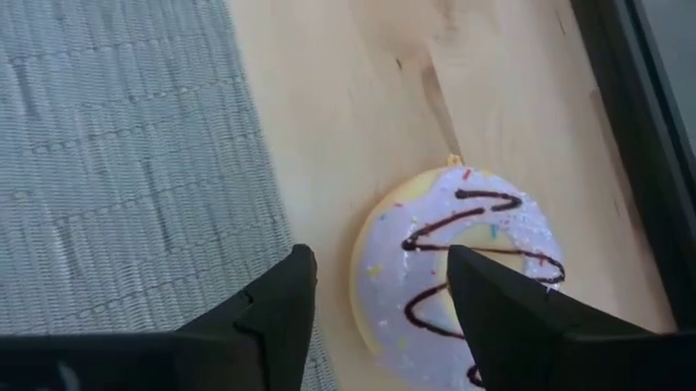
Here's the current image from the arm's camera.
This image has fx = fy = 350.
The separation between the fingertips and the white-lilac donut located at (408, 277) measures 15mm.
